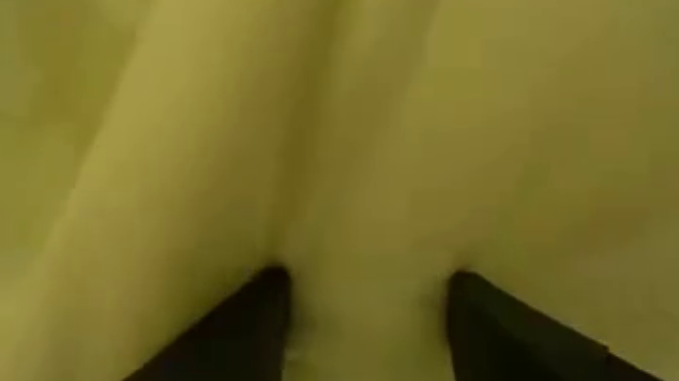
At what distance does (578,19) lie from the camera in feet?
0.33

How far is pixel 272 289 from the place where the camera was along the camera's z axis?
0.10 m

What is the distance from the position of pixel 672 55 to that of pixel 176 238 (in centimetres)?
8.9

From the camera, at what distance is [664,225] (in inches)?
4.30

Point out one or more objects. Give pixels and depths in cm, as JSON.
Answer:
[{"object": "yellow cloth", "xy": [364, 261], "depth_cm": 11.2}]

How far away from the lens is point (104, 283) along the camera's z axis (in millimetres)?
106

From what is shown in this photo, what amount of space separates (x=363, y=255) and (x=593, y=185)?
0.138ft

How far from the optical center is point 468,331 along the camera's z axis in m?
0.10

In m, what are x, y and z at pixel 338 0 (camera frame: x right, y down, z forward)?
(0.000, -0.030, 0.097)

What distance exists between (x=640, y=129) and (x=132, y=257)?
0.09 meters

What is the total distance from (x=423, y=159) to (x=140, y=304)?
0.06 m

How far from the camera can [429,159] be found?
4.21 inches

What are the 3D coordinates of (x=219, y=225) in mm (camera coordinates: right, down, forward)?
(-21, 6, 106)

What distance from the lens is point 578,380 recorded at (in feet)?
0.23

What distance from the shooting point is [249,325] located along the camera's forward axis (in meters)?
0.08
